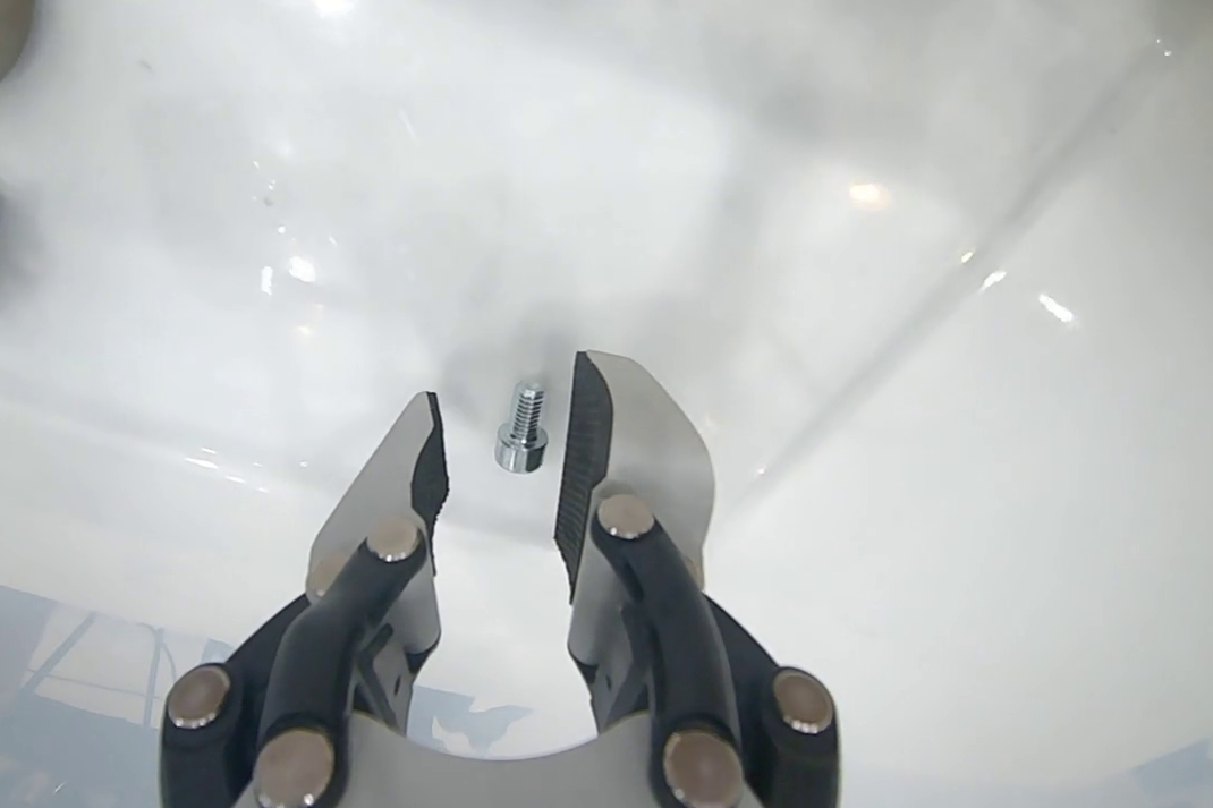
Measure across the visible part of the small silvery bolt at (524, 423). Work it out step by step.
Real size ≈ 2.6 cm
Edges: (517, 473), (531, 379)
Size in pixels = √((531 - 517)² + (473 - 379)²) = 95 px
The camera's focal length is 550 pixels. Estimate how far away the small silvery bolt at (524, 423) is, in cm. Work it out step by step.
Distance from the camera = focal length × real size / size in pixels = 550 × 2.6 / 95 = 15.1 cm
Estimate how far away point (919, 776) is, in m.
0.306
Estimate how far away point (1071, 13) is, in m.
0.083
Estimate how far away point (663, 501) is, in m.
0.095
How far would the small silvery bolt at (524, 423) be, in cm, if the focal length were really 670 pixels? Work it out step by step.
Distance from the camera = focal length × real size / size in pixels = 670 × 2.6 / 95 = 18.3 cm
